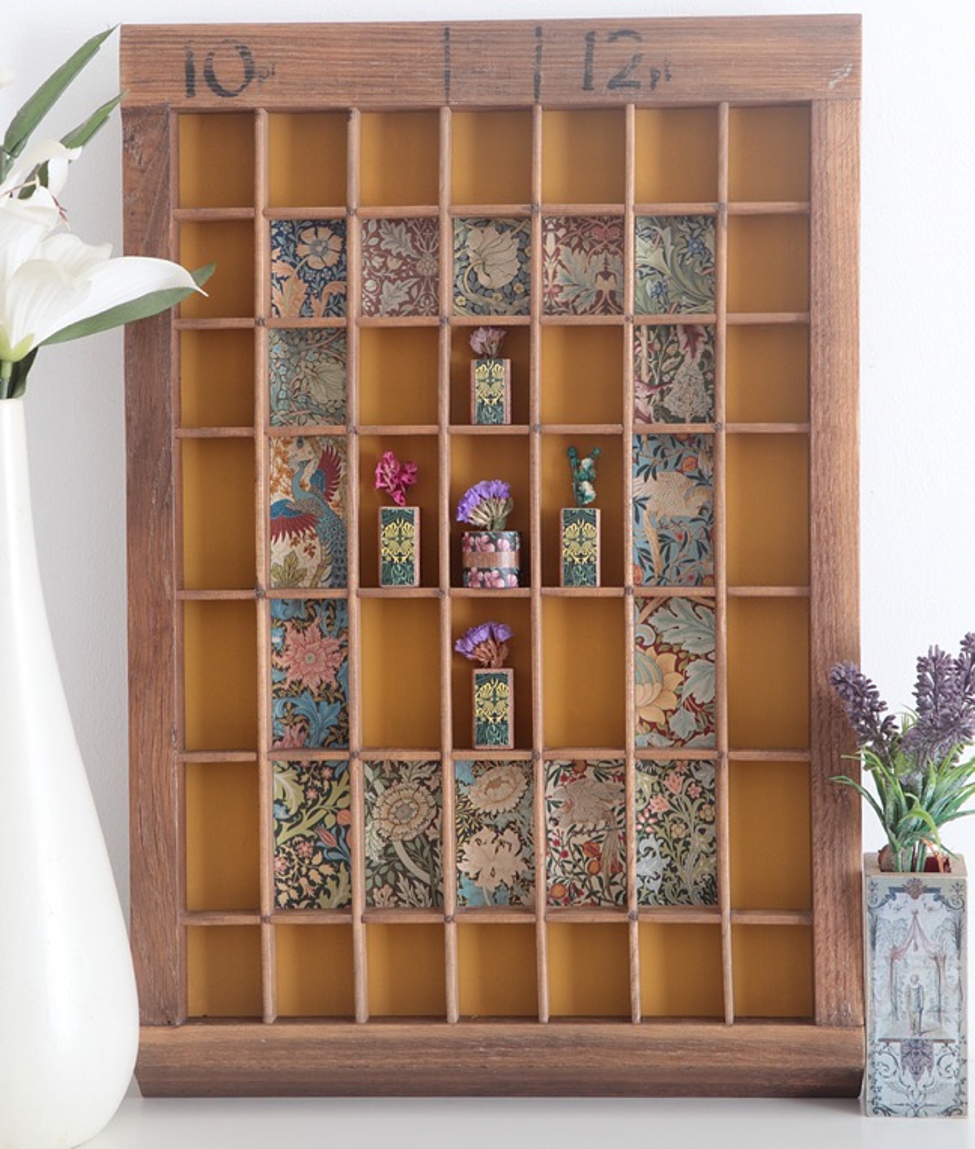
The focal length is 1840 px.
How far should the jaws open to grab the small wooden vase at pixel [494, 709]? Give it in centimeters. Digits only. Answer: 1.9
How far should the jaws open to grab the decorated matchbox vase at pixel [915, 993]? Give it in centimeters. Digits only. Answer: 4.5
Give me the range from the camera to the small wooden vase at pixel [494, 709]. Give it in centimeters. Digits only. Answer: 91.0
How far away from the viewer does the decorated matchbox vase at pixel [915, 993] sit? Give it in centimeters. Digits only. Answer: 86.8
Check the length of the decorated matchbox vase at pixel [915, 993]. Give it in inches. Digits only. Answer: 4.5
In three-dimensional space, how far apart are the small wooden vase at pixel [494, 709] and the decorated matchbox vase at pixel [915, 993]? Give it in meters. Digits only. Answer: 0.242
